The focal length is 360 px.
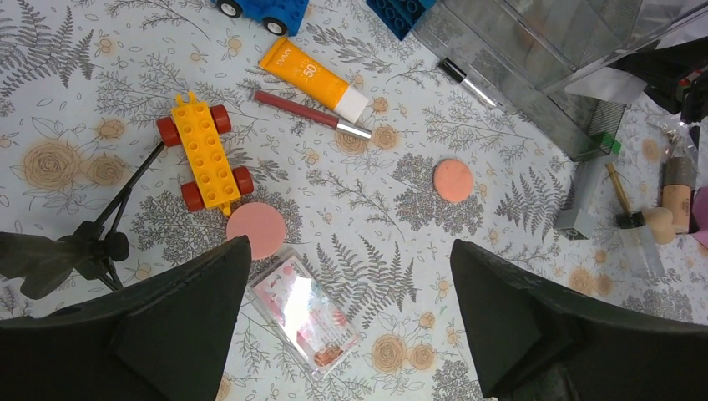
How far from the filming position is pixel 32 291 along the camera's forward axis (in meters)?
0.178

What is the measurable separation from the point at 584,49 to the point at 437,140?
0.170 meters

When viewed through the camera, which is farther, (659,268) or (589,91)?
(659,268)

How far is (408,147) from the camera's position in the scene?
0.423 meters

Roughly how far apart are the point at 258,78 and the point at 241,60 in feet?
0.080

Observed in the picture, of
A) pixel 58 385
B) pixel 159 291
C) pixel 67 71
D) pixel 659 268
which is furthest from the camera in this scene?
pixel 659 268

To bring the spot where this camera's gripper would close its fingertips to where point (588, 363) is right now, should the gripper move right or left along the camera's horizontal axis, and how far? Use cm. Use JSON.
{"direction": "right", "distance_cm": 4.4}

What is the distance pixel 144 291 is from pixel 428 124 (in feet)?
1.290

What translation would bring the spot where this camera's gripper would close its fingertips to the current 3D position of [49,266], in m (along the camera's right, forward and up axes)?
(-0.153, 0.031, -0.013)

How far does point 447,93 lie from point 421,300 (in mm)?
256

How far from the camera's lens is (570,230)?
46.2 cm

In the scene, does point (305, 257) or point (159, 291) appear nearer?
point (159, 291)

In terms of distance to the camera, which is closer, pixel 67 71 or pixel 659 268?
pixel 67 71

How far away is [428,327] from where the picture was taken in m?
0.401

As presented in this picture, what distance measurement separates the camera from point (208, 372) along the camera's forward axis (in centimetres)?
10.8

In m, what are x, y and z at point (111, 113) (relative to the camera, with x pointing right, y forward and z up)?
(-0.226, 0.329, 0.084)

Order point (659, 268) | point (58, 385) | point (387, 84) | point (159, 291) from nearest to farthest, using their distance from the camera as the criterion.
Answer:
point (58, 385) → point (159, 291) → point (387, 84) → point (659, 268)

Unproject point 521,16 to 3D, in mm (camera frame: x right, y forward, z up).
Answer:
(164, 352, 186)

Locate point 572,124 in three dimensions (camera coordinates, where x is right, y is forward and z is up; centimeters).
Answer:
(27.1, 44.5, 9.9)

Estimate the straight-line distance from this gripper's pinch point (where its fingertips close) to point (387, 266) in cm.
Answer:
25.4

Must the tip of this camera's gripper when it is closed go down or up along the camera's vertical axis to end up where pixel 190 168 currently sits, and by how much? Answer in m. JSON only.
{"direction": "up", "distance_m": 0.053}

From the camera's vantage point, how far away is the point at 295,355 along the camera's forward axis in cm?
35.2

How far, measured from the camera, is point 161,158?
337 mm

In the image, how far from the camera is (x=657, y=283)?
20.72 inches

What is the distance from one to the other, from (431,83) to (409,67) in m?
0.034

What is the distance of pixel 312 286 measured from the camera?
0.352m

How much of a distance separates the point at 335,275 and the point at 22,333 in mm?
331
